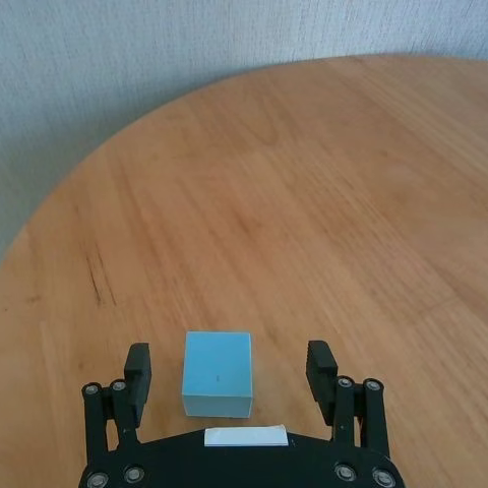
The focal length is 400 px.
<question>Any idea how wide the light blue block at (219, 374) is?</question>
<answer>3.0 centimeters</answer>
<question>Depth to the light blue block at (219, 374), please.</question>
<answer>17.2 centimeters</answer>
